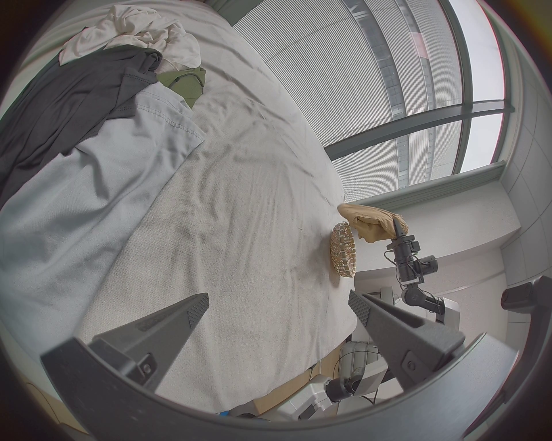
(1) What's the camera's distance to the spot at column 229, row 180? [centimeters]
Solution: It's about 27.8 centimeters away.
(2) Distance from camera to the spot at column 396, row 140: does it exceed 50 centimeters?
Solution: Yes
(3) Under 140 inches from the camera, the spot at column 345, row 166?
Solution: Yes
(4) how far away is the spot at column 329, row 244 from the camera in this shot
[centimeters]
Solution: 66.4 centimeters or so.
